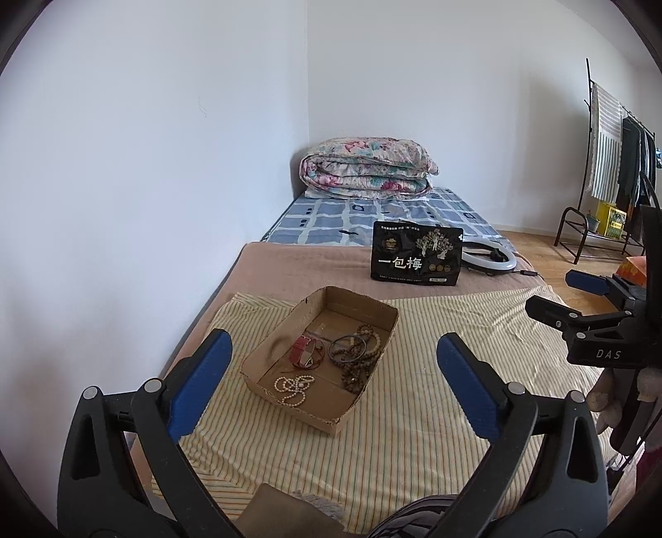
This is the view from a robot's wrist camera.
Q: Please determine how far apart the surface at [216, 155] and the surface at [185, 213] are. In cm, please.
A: 19.5 cm
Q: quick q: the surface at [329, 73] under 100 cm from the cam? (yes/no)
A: no
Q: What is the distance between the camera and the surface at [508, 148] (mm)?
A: 1486 mm
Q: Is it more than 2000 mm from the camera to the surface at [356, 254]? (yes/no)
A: no
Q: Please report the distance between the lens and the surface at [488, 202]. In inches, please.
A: 68.2 in
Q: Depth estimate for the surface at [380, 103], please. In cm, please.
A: 148.3 cm
